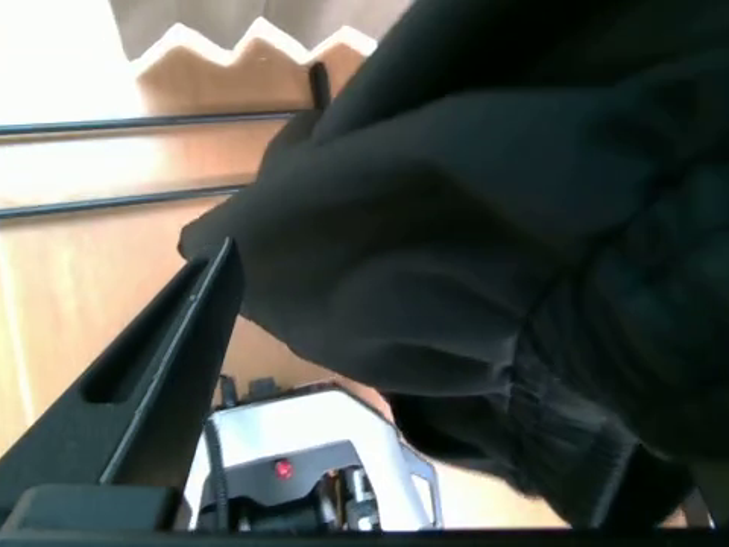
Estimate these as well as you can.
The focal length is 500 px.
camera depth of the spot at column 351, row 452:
0.93 meters.
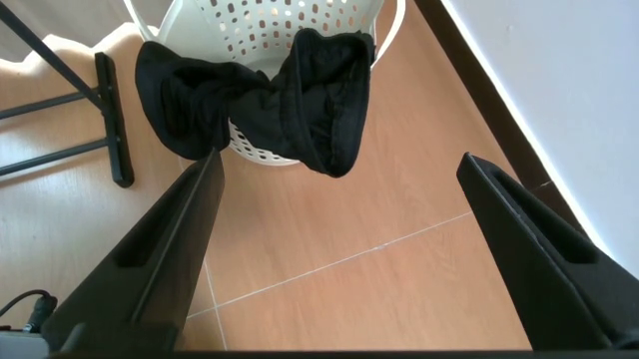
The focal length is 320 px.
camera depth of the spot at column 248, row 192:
0.81 meters.
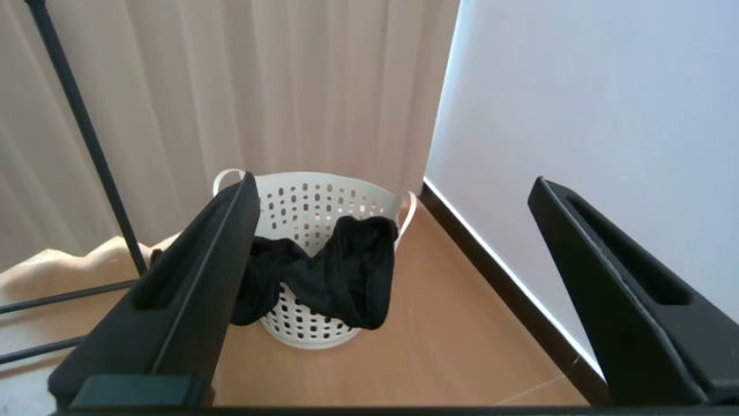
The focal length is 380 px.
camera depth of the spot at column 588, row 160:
0.83 meters.
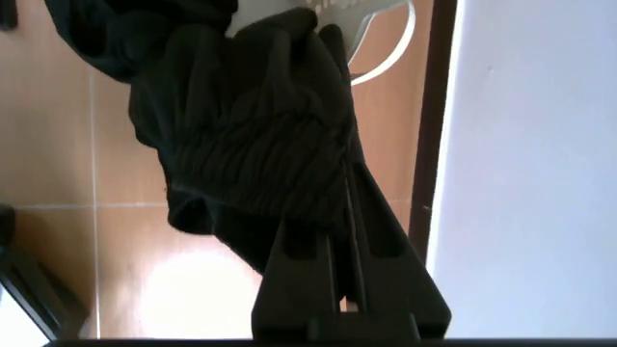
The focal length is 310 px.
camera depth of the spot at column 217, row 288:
0.79 meters.
